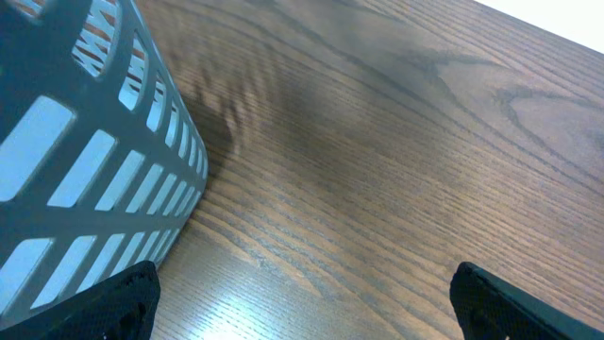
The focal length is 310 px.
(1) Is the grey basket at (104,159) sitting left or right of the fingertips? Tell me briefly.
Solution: Confirmed: left.
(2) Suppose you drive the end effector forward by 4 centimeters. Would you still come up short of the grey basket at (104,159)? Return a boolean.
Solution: False
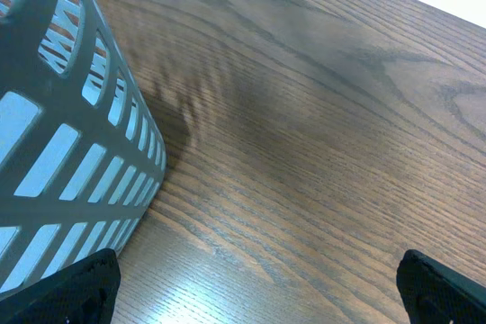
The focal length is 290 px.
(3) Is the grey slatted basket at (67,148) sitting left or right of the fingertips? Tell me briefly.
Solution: Confirmed: left.
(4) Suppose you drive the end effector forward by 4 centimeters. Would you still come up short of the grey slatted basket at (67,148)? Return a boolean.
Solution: False
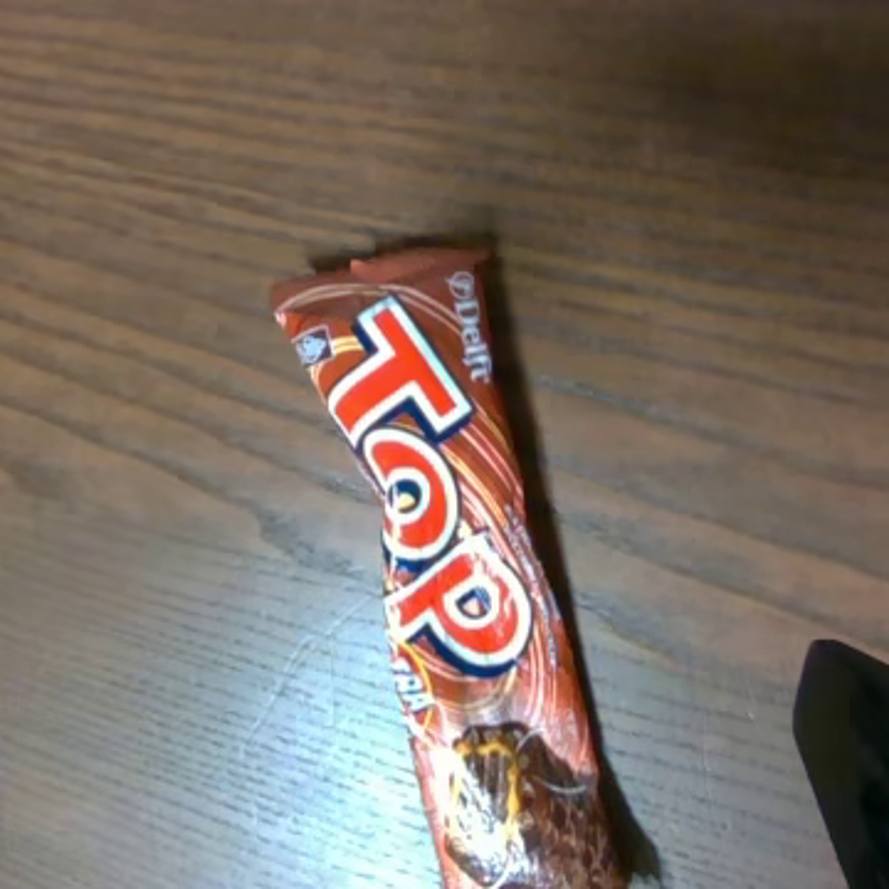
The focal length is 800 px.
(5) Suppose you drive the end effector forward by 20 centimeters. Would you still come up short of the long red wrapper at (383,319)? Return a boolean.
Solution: False
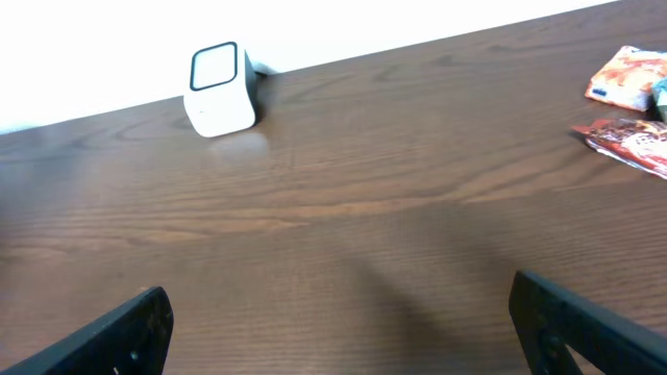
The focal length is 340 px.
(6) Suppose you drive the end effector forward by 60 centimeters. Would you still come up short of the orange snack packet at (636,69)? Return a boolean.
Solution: False
